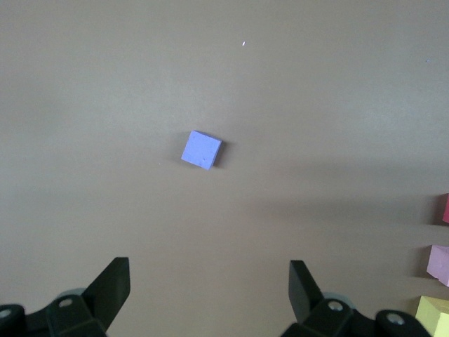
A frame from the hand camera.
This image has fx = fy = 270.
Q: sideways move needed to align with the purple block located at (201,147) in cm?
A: left 3.8 cm
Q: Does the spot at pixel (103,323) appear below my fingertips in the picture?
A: yes
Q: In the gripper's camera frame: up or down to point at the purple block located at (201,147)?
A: up
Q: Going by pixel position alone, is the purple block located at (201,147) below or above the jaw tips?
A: above
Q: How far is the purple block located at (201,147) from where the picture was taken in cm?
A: about 52.1 cm
